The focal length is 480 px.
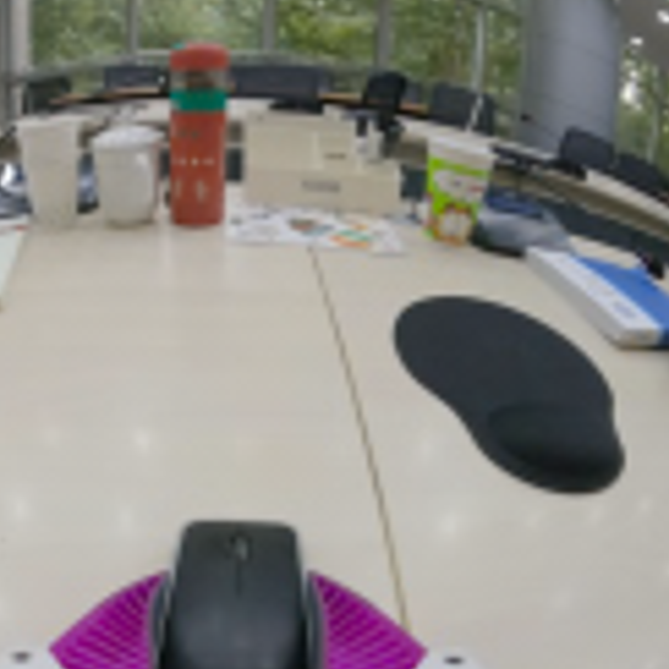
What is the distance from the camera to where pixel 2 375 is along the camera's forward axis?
0.906 feet

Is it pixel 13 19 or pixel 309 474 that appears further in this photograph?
pixel 13 19

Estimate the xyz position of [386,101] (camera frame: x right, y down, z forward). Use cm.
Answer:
(41.0, -155.1, 292.0)

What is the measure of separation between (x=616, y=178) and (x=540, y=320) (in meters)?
3.936

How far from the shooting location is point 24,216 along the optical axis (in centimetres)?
53.0

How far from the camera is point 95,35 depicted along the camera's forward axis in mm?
3926

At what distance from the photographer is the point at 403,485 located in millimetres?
258

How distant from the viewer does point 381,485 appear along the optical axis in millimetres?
255

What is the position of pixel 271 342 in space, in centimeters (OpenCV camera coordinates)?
(-4.7, 0.6, 35.7)

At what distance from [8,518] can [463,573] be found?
23.3cm

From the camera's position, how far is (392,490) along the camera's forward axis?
9.93 inches

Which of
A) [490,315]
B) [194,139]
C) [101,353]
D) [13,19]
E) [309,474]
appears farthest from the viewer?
[13,19]

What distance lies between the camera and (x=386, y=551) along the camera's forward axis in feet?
0.716

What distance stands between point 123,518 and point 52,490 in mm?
44

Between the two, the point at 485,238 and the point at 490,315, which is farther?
the point at 485,238

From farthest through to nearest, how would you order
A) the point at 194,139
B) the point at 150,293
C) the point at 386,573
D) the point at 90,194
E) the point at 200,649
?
1. the point at 90,194
2. the point at 194,139
3. the point at 150,293
4. the point at 386,573
5. the point at 200,649

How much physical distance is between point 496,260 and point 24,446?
57.8 cm

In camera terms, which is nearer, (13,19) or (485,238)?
(485,238)

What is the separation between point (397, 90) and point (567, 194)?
4.799 feet

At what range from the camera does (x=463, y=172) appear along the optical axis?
540mm

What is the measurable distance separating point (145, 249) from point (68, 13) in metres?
5.309

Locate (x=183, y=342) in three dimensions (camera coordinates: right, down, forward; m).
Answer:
(-0.110, 0.005, 0.340)

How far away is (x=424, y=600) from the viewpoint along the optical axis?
0.197m
